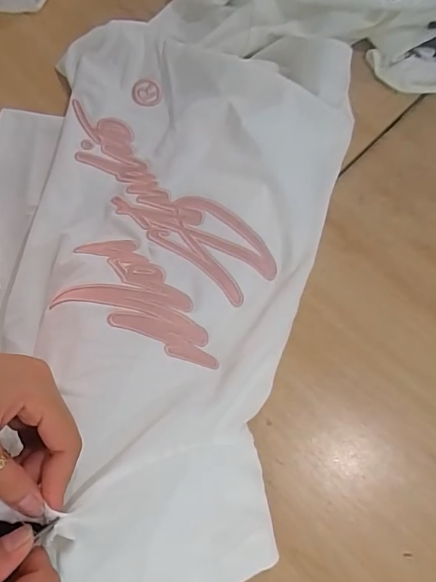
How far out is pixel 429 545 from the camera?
38.5cm

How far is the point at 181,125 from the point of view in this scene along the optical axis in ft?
1.643

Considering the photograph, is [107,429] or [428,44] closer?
[107,429]

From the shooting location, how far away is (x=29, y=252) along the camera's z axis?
0.396 m

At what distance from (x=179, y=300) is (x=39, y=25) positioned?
17.51 inches

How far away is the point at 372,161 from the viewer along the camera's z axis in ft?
1.766

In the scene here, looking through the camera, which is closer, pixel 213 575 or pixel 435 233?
pixel 213 575

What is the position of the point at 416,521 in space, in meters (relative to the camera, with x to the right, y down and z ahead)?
(0.162, 0.201, 0.390)

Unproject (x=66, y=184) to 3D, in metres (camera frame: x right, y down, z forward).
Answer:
(-0.168, -0.111, 0.442)

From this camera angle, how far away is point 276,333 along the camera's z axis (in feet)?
1.305

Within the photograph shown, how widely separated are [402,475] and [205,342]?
0.212 meters

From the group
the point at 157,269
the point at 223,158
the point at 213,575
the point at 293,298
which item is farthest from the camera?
the point at 223,158

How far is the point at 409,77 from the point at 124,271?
1.396 ft

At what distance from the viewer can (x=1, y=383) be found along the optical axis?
19.4cm

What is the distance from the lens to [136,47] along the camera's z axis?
51.8cm

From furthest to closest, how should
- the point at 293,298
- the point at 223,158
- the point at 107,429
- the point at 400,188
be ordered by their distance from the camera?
1. the point at 400,188
2. the point at 223,158
3. the point at 293,298
4. the point at 107,429

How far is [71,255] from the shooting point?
0.392 metres

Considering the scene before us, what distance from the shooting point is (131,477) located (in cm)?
25.7

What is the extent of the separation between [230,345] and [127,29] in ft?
1.312

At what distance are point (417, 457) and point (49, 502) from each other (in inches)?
13.26

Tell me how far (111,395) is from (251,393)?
0.409 feet

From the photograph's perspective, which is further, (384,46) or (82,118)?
(384,46)

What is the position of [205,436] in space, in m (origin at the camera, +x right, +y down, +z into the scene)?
(-0.014, 0.111, 0.314)
